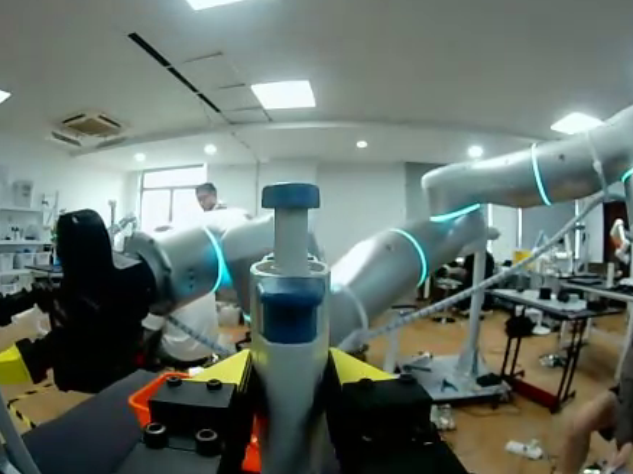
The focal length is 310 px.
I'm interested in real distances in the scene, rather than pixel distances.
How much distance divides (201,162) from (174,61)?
332.6cm

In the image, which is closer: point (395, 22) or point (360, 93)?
point (395, 22)

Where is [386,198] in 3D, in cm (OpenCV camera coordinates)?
(123.9, -66.8, 528.5)

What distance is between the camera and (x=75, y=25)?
126.9 centimetres

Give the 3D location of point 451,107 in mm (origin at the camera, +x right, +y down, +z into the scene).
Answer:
(1597, -1484, 3097)

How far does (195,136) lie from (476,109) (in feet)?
11.944

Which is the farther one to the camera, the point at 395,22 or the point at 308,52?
the point at 308,52

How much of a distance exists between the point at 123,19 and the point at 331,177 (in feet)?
13.878

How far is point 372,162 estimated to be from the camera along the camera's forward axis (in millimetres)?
5293

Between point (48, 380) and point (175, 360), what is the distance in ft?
4.038

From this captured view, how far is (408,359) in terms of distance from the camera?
250.5 cm

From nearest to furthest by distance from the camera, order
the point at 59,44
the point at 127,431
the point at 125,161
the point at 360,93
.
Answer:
the point at 127,431 < the point at 59,44 < the point at 360,93 < the point at 125,161

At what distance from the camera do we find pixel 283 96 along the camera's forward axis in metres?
2.941

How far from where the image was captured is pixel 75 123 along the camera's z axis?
291.5cm

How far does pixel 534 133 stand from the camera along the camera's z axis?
3.327 m

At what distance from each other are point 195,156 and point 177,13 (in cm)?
362.3

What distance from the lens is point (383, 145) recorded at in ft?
14.384

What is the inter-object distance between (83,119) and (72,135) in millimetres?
756

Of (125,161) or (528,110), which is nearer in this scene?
(528,110)

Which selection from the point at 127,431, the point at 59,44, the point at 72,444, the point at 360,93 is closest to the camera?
the point at 72,444

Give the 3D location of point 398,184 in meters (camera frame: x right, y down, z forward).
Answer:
(1.464, -0.932, 5.291)

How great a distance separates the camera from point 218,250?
332 mm

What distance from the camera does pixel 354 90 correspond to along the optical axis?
2.903 meters
